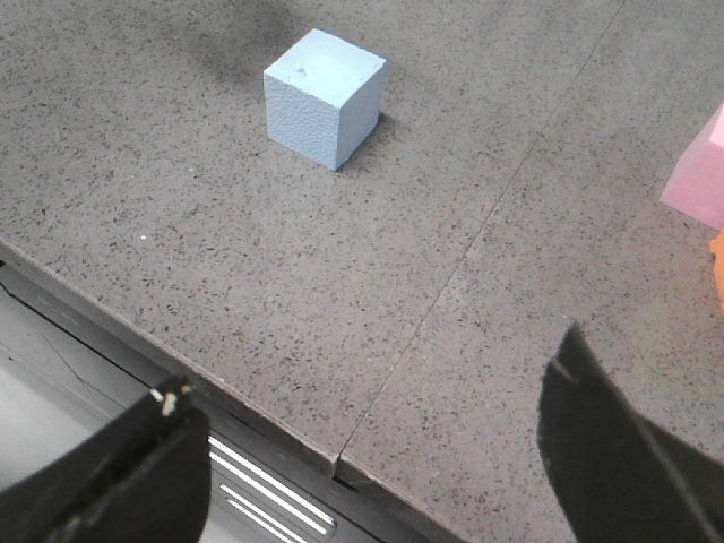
Query: From the camera's point of view, is the surface at column 163, row 348 more than 490mm away? Write 1 for yes and 0 for no.
Result: 0
Query: How far is the surface at column 20, row 104 from me, looking through this camera? Answer in millimeters.
Result: ~409mm
Query: Tell me the distance from the viewpoint to the surface at column 473, row 136. Answer in millimeters.
Result: ~437mm
Query: how far between the surface at column 637, row 240 and the surface at column 20, row 104
Answer in millimeters.
Result: ~452mm
